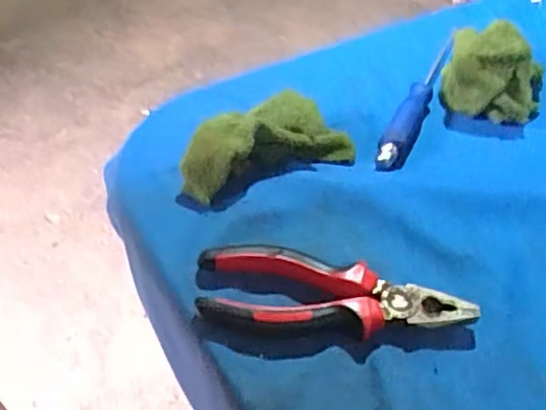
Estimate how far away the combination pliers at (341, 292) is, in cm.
39.8
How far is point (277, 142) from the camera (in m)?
0.447
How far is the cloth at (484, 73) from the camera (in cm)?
52.2
